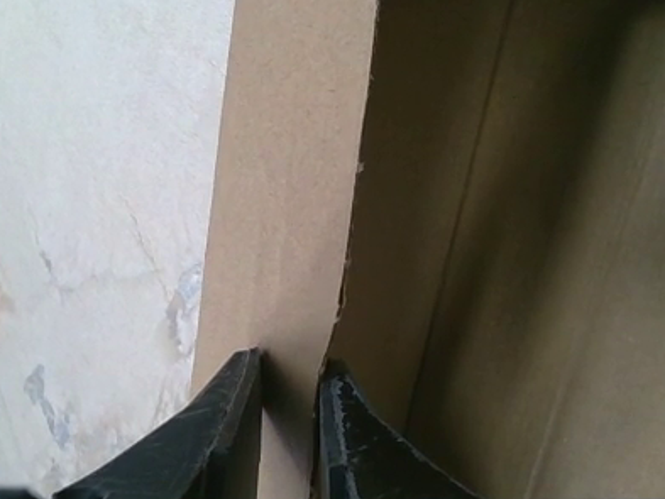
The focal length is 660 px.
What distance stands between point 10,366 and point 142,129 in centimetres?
21.0

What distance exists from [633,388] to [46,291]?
0.326 meters

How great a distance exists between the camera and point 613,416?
185 millimetres

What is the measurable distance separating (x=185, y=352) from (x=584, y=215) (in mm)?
192

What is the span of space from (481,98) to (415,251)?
0.046 meters

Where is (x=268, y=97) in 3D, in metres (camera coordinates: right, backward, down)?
(-0.013, -0.139, -0.031)

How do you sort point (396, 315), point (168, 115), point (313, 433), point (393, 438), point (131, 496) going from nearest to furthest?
point (131, 496) < point (393, 438) < point (313, 433) < point (396, 315) < point (168, 115)

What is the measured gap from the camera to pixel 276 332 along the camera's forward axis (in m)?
0.138

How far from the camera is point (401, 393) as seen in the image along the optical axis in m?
0.210

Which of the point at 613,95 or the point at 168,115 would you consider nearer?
the point at 613,95

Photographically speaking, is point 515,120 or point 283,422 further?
point 515,120

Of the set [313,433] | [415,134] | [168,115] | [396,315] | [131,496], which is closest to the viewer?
[131,496]

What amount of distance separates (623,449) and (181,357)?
19.8cm

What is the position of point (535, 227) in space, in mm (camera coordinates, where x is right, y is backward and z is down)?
(60, -195, -6)

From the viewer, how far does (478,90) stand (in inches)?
7.28

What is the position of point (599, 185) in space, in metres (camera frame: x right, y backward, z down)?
(0.074, -0.184, -0.018)

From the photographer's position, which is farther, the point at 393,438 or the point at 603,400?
the point at 603,400

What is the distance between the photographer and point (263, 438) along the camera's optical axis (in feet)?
0.461

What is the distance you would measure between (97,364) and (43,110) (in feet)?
0.483

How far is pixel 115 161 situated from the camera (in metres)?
0.332

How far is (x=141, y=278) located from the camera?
1.064 ft

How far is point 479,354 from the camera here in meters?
0.207

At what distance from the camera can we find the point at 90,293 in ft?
1.168
